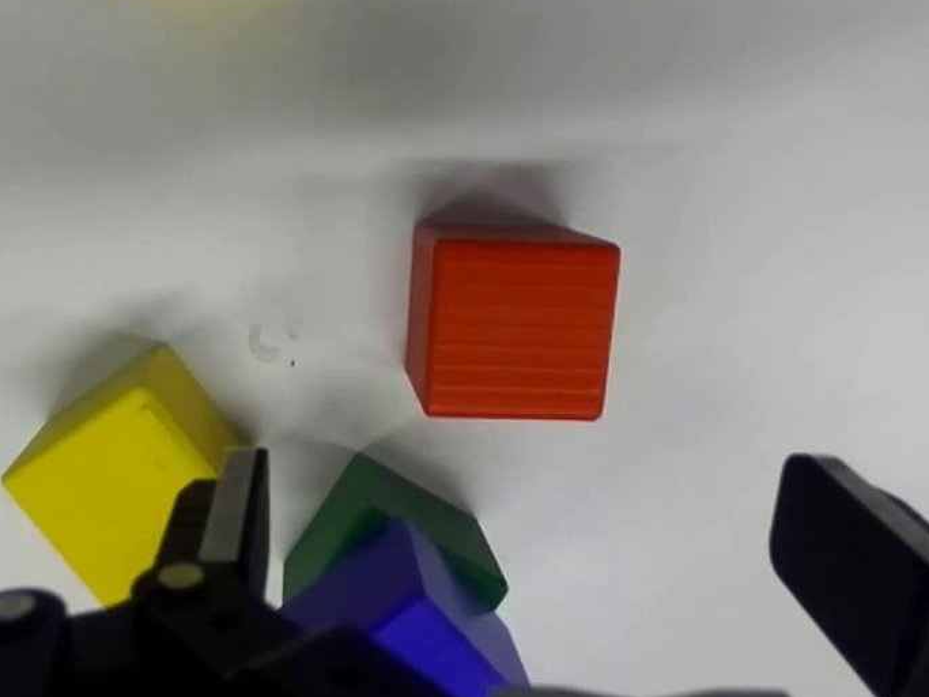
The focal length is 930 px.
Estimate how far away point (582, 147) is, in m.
0.288
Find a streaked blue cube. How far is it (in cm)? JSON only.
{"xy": [392, 594], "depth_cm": 22.4}
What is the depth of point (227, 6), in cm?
27.4
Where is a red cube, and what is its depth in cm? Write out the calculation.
Pixel: (513, 290)
Opposite edges: (507, 418), (517, 227)
Apparent span = sqrt((517 - 507)^2 + (418 - 227)^2) = 191 px
Real span ≈ 5.2 cm
Distance from the camera = focal length * real span / apparent span = 930 * 5.2 / 191 = 25.3 cm
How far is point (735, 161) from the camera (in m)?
0.290
